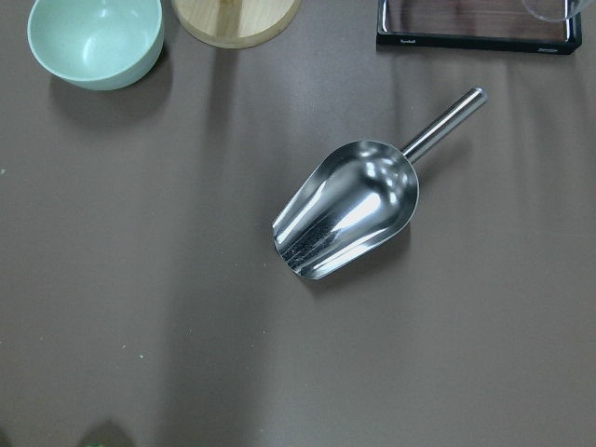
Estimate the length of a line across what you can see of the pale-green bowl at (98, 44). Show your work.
Actual size ~ 12.8 cm
Opposite edges: (30, 45), (162, 45)
Size in pixels = 162 - 30 = 132 px
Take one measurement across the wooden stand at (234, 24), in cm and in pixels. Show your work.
Actual size ~ 11.7 cm
Opposite edges: (182, 24), (288, 24)
Size in pixels = 288 - 182 = 106 px
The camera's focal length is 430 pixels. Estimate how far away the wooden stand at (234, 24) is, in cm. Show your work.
Distance from the camera = focal length * actual size / size in pixels = 430 * 11.7 / 106 = 47.5 cm
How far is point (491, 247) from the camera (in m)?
0.42
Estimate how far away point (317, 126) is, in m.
0.45
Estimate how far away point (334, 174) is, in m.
0.41
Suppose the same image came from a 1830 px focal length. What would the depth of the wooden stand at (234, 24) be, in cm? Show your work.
Distance from the camera = focal length * actual size / size in pixels = 1830 * 11.7 / 106 = 202.0 cm
